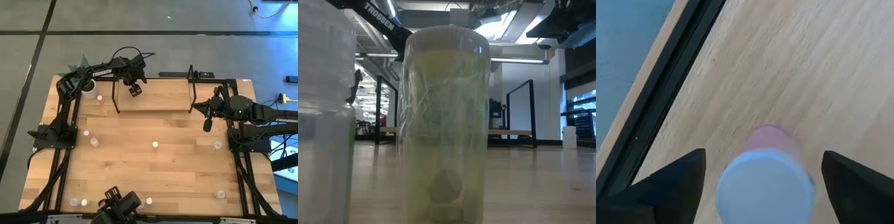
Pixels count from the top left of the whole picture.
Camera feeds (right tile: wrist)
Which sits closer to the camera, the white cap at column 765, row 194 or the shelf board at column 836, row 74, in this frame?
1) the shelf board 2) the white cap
2) the white cap
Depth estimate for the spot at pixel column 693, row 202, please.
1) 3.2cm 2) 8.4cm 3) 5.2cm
2) 8.4cm
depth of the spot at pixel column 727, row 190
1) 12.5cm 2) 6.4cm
2) 6.4cm
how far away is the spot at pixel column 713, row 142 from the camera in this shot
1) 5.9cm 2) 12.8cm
2) 12.8cm
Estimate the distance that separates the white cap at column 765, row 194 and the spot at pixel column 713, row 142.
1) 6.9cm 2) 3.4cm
1) 6.9cm
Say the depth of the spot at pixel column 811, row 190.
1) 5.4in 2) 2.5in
2) 2.5in
